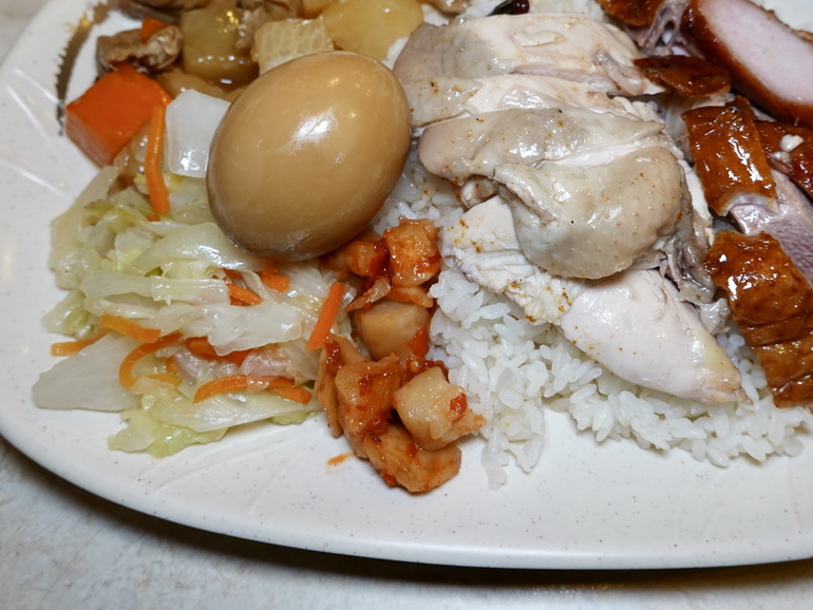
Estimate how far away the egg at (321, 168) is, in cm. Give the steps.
Edges: (310, 54), (310, 258)
Real size ~ 4.9 cm
Size in pixels = 258 - 54 = 204 px
Focal length ~ 840 px
Distance from the camera = focal length * real size / size in pixels = 840 * 4.9 / 204 = 20.2 cm
